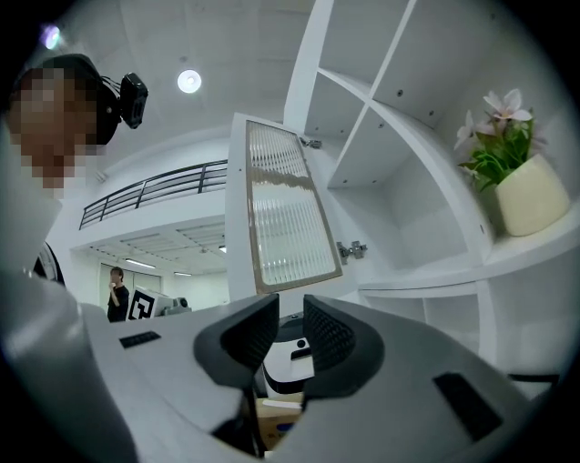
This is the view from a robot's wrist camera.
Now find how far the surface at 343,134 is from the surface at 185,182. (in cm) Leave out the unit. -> 284
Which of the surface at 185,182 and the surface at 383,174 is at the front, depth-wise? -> surface at 383,174
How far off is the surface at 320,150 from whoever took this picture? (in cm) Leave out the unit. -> 49
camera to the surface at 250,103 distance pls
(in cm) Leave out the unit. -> 225
